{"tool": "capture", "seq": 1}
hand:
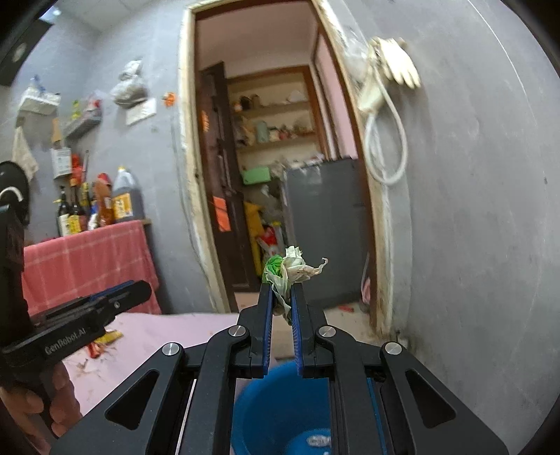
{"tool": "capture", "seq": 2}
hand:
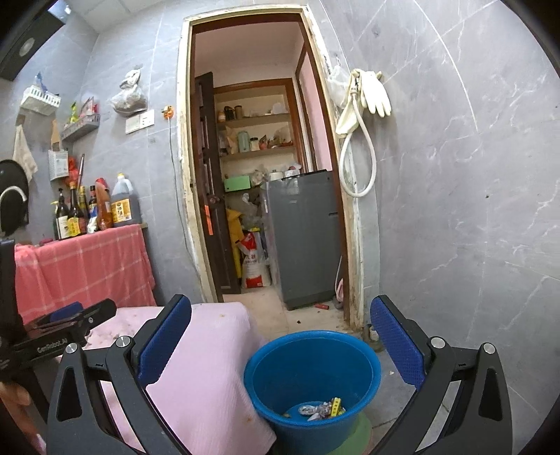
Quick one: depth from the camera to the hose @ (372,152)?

0.762 meters

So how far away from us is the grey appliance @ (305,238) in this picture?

1.309 meters

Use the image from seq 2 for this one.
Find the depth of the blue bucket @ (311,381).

0.481 meters

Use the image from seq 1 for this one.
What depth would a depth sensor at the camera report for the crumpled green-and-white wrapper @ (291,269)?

0.120 meters

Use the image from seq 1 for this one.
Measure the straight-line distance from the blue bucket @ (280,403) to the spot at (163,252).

0.737 meters

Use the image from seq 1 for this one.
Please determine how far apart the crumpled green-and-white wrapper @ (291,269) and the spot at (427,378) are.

0.089 meters

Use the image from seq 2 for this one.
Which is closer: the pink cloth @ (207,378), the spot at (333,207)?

The pink cloth @ (207,378)

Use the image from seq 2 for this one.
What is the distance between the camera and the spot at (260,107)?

2.071 meters

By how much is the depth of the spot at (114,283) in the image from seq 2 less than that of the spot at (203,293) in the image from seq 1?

0.279 meters

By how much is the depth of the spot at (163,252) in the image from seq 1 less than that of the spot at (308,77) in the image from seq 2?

0.720 meters

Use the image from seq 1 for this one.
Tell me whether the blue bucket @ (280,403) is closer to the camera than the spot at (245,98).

Yes

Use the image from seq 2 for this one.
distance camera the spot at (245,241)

1.820 meters

